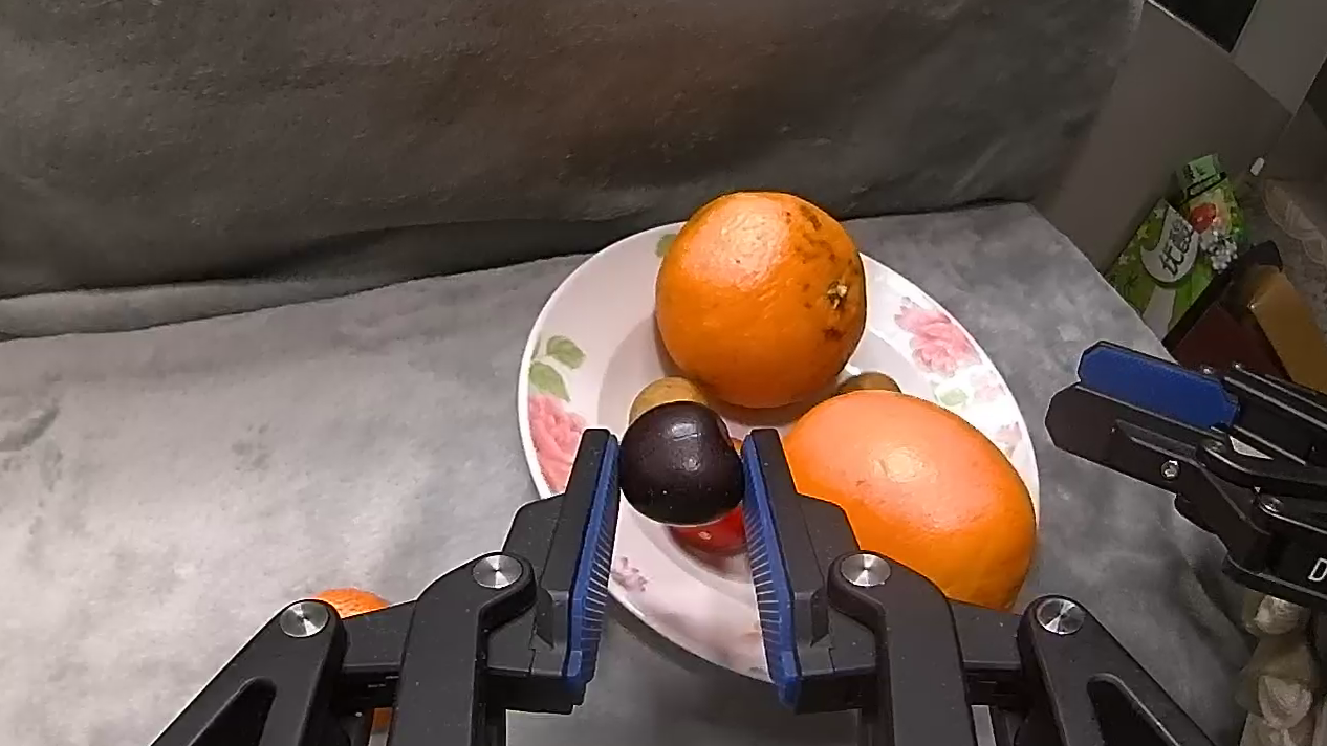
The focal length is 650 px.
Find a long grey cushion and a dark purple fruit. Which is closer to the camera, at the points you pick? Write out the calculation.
Long grey cushion: pixel (182, 525), depth ≈ 13.8 cm
Dark purple fruit: pixel (678, 473), depth ≈ 11.2 cm
Depths: 11.2 < 13.8
Answer: dark purple fruit
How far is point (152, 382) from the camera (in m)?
0.164
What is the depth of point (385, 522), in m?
0.164
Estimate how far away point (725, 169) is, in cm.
27.7
